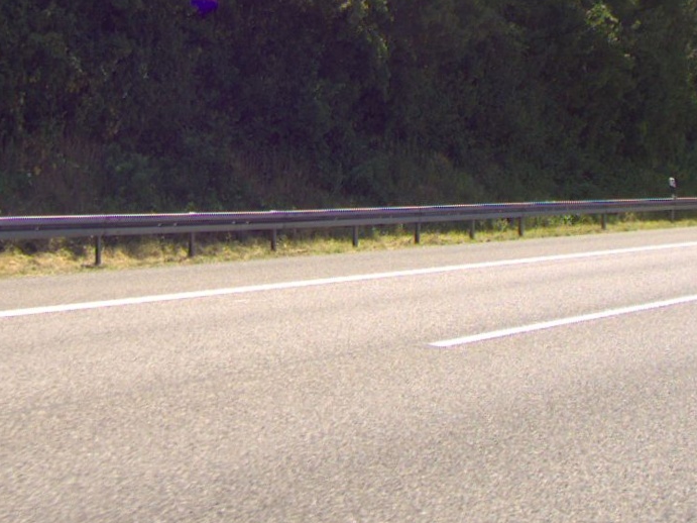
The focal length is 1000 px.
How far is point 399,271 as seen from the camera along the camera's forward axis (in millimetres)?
14467

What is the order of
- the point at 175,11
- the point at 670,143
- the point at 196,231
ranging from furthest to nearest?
the point at 670,143
the point at 175,11
the point at 196,231

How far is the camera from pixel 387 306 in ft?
35.6

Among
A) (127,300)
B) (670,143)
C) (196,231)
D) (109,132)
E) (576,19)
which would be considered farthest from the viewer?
(670,143)

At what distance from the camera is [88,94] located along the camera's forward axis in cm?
1919

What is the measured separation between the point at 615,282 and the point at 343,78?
12387 mm

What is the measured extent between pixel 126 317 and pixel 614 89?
1186 inches

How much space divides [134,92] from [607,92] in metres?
21.5

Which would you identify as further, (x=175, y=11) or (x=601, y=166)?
(x=601, y=166)

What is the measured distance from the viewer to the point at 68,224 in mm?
14566

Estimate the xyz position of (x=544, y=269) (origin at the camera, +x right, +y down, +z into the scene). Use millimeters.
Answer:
(2743, 76, 15156)

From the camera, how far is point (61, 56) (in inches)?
731

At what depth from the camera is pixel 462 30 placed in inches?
1101

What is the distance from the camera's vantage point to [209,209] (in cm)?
1665

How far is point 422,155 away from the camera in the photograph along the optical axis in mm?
28956

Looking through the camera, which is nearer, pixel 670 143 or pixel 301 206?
pixel 301 206

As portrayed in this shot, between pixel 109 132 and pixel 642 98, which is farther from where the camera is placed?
pixel 642 98

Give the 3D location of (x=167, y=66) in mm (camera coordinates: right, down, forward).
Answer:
(-3824, -3972, 20763)

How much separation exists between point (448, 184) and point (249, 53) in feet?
24.2

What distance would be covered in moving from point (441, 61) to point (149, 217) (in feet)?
52.8

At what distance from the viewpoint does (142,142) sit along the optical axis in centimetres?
2091

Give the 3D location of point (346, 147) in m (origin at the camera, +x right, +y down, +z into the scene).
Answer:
(-0.08, -2.80, 25.80)

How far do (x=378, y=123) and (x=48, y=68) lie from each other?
1273 centimetres
